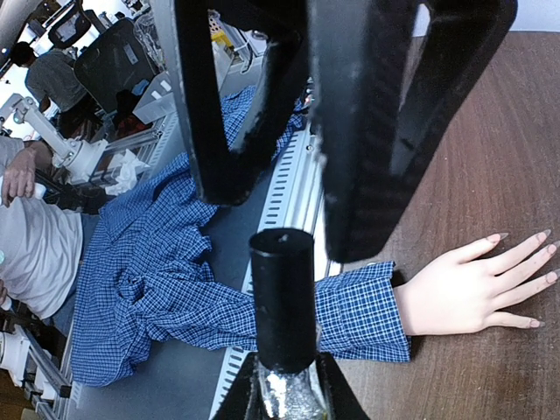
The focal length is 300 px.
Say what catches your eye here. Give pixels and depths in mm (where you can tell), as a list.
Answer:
- polish bottle (282,297): 59 mm
- nails (549,249)

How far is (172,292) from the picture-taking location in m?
0.352

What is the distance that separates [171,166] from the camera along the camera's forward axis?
54.2 cm

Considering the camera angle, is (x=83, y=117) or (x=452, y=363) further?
(x=83, y=117)

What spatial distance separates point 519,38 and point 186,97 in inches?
24.17

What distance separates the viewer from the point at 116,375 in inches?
13.62

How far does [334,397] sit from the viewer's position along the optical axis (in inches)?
2.42

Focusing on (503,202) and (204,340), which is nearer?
(503,202)

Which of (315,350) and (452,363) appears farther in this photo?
(452,363)

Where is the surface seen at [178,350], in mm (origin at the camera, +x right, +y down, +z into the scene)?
(-151, 204, 375)

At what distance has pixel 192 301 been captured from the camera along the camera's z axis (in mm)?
357

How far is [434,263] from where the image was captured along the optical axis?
27.0 centimetres

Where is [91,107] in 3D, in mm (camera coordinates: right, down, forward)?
(-1739, -908, 2190)

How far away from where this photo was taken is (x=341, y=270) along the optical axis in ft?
1.110

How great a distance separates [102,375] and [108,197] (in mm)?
497

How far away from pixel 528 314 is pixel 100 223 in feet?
2.645

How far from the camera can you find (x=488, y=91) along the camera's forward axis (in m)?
0.352

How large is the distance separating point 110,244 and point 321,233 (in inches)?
18.44
